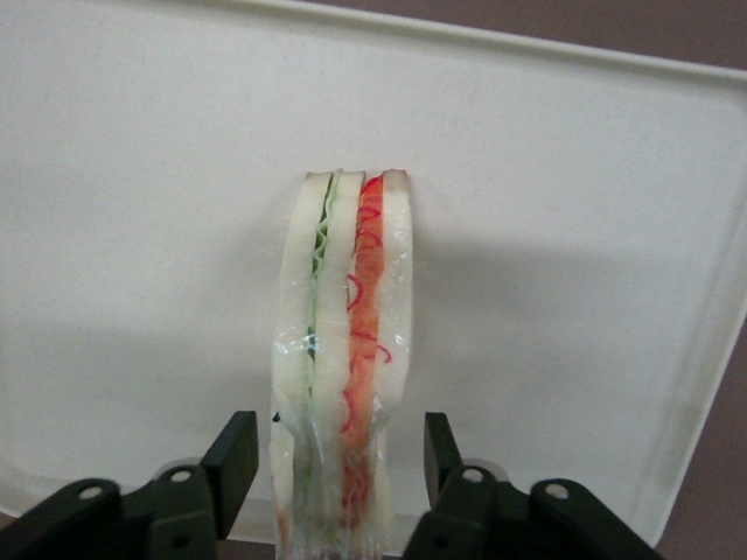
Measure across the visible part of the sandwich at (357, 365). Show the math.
Real size ≈ 4.5 cm
Edge pixels: (273, 361), (408, 368)
Size in pixels = sqrt((408 - 273)^2 + (368 - 361)^2) = 135 px
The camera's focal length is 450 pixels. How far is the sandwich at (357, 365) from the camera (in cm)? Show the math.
Depth = focal length * real size / size in pixels = 450 * 4.5 / 135 = 15.0 cm
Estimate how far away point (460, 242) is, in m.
0.21
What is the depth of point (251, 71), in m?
0.19
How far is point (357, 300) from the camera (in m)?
0.16
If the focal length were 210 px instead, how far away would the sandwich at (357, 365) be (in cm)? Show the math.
Depth = focal length * real size / size in pixels = 210 * 4.5 / 135 = 7.0 cm
